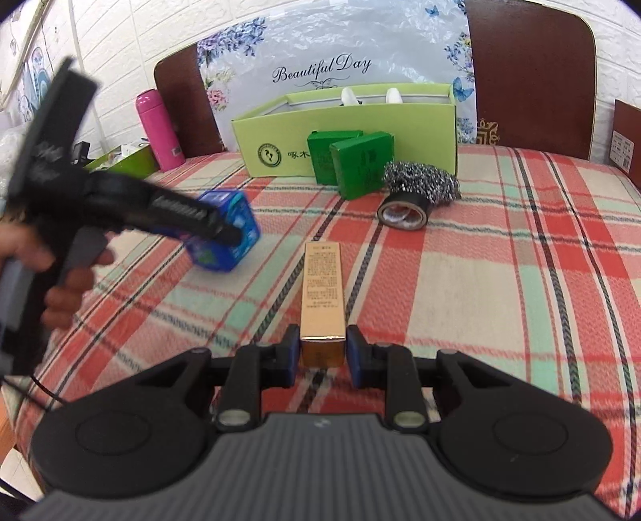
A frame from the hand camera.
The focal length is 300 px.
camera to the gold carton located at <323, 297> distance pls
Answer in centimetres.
14.4

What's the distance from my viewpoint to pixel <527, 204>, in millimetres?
251

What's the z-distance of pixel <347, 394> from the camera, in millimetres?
151

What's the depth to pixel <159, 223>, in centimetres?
14.1

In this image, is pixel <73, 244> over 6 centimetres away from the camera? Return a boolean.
True

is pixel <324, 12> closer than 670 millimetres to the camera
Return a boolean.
True

